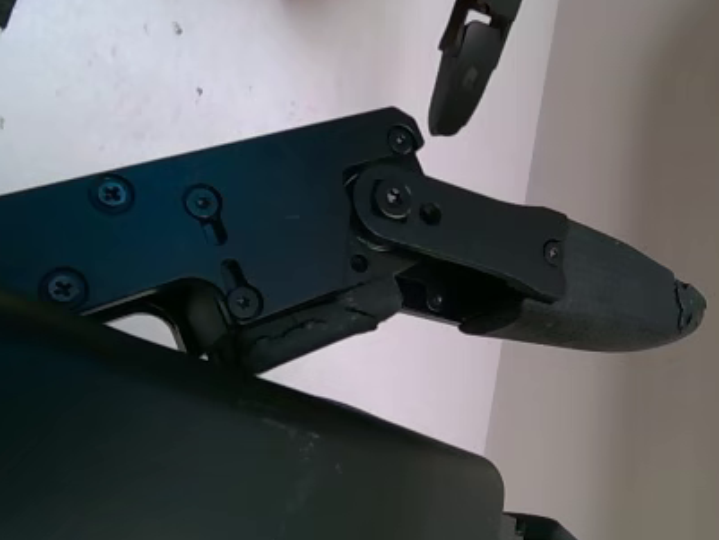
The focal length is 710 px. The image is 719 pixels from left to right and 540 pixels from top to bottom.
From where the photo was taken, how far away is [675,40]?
0.88 m

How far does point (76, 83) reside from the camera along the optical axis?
0.843 ft

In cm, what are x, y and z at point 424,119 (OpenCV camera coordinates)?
(4.8, -11.1, 52.3)

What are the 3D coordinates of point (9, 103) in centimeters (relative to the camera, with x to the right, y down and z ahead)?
(-10.9, -5.2, 23.5)

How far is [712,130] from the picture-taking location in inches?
32.22

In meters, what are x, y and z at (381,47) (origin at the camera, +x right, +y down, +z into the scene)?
(0.015, -0.143, 0.460)

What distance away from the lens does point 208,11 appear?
0.32 meters

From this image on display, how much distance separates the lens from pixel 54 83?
24.9 centimetres

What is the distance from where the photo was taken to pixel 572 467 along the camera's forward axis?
0.70m

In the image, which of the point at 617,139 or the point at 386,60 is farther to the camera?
the point at 617,139

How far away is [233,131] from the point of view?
33.3cm

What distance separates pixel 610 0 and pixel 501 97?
360 millimetres

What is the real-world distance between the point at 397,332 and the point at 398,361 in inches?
0.87

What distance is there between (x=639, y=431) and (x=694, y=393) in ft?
0.23

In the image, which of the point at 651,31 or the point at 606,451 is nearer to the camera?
the point at 606,451

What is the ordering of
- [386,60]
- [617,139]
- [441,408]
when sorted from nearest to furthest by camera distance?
1. [386,60]
2. [441,408]
3. [617,139]

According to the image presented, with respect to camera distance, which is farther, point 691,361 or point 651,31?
point 651,31

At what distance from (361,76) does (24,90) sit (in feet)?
0.77

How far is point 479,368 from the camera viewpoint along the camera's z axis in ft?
2.33

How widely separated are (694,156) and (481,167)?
0.34 m

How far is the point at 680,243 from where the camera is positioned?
767 mm

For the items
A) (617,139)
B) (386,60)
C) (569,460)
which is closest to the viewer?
(386,60)

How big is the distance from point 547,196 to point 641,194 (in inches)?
4.32
